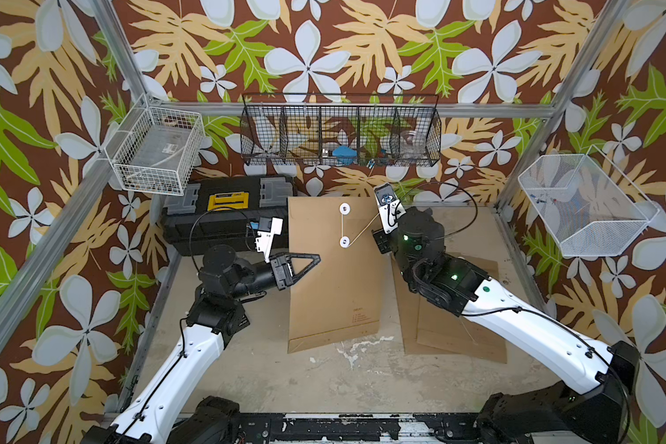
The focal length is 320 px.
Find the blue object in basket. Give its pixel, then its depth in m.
(346, 154), 0.961 m
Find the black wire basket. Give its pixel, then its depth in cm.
(322, 130), 99.1 cm
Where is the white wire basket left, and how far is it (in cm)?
(154, 150), 86.3 cm
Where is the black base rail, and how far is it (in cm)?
(457, 431), 76.1 cm
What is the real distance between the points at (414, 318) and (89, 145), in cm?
92.7
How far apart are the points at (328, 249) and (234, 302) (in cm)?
21.7
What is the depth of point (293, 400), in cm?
81.1
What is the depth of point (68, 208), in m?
0.65
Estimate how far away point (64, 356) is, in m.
0.66
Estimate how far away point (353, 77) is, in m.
0.89
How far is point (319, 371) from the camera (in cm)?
85.2
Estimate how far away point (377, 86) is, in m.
0.91
